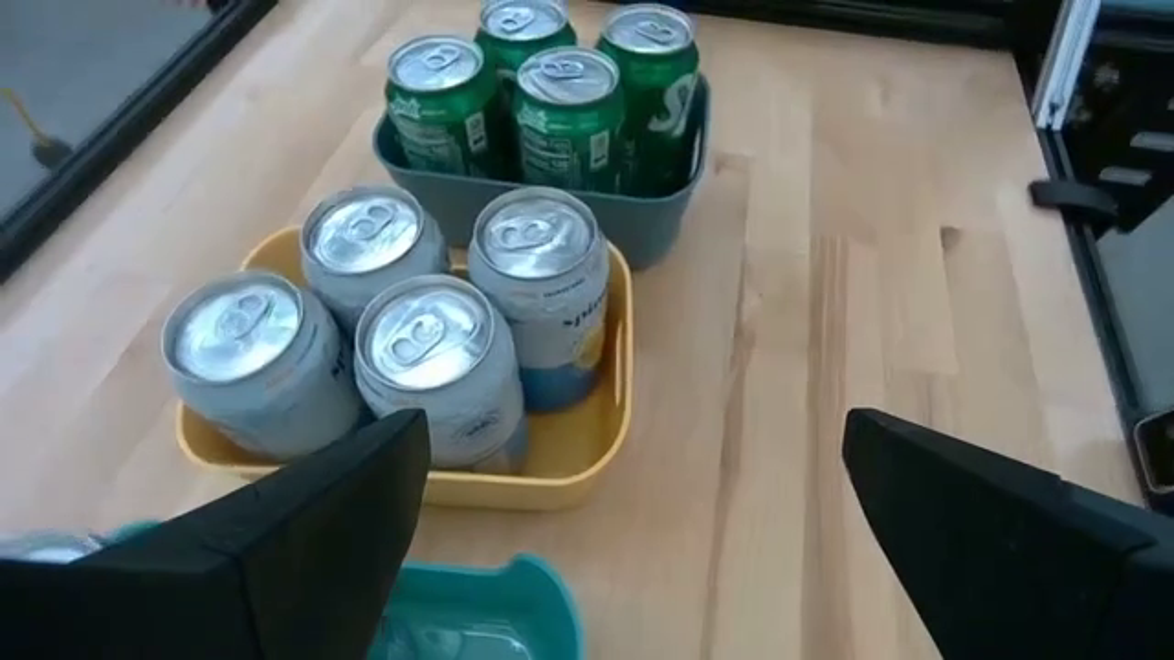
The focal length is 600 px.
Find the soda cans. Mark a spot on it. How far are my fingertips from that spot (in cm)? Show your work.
Where the fingertips would meet: pixel (647, 439), depth ≈ 11.0 cm
Soda cans: pixel (534, 257), depth ≈ 25.7 cm
Ahead = object depth - fingertip depth = 25.7 - 11.0 = 14.7 cm
Right of the fingertips ≈ -3.5 cm
Down from the fingertips ≈ -5.3 cm
Total distance = sqrt(ahead^2 + right^2 + down^2) = sqrt(14.7^2 + (-3.5)^2 + (-5.3)^2) = 16.0 cm
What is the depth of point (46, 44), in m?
2.09
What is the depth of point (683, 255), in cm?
42.4
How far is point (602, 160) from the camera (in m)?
0.34
